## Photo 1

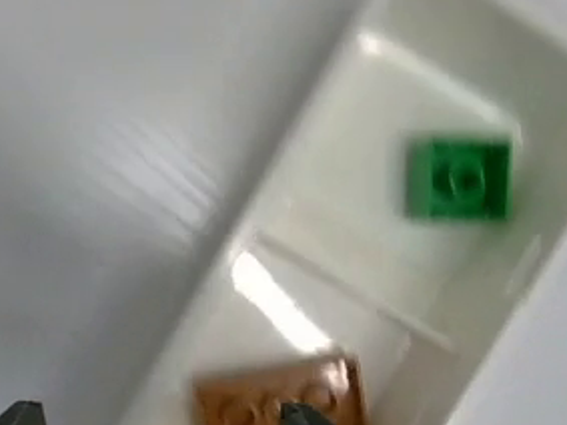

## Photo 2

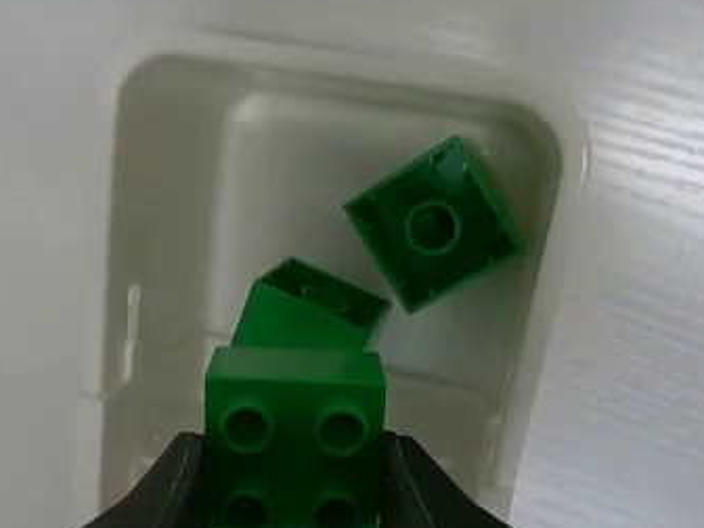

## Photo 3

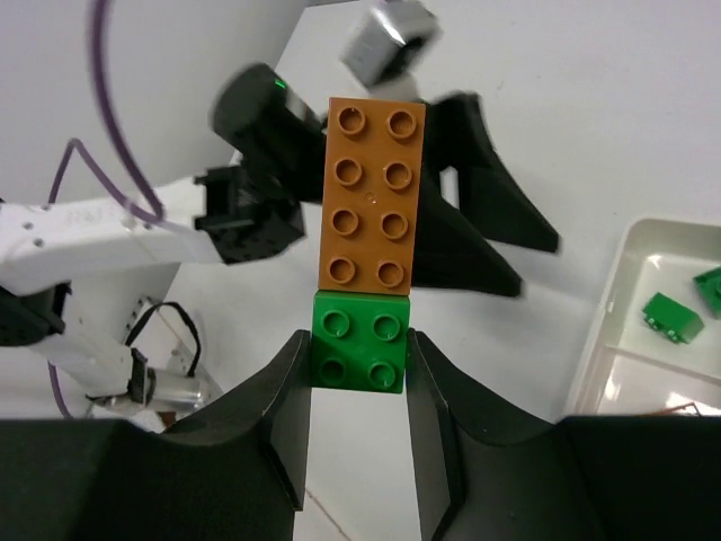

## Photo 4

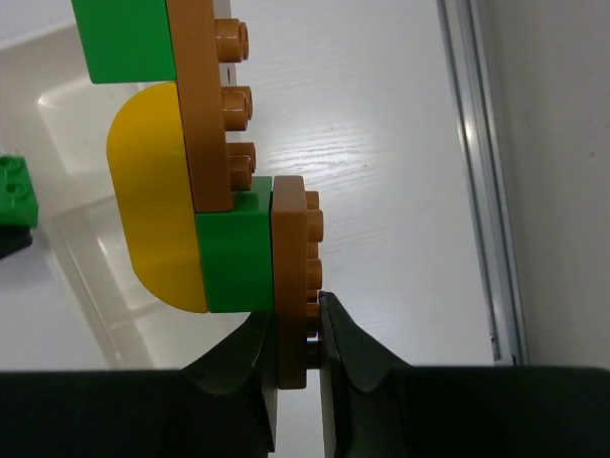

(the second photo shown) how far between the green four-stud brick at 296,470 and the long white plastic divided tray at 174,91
9.4 cm
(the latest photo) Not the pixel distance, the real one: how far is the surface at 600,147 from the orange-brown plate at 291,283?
Around 25.9 cm, point to point.
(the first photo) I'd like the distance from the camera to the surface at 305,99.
The camera is 31.4 cm from the surface at 305,99.
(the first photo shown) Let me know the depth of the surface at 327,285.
The surface at 327,285 sits about 31.2 cm away.
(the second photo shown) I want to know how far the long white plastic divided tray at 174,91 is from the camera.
18.8 cm.
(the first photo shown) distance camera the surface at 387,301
About 31.6 cm.
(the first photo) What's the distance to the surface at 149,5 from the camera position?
It's 30.4 cm away.
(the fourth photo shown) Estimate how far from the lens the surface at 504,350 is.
I'd estimate 36.2 cm.
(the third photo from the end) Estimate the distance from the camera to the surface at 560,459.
About 22.8 cm from the camera.
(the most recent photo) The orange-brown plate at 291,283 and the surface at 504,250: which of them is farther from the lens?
The surface at 504,250 is further.
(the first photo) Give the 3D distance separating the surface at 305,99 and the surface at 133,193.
My estimate is 7.5 cm.
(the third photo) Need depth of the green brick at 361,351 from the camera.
Depth: 14.2 cm.
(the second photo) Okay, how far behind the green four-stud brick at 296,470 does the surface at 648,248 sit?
Roughly 7.4 cm farther from the camera.
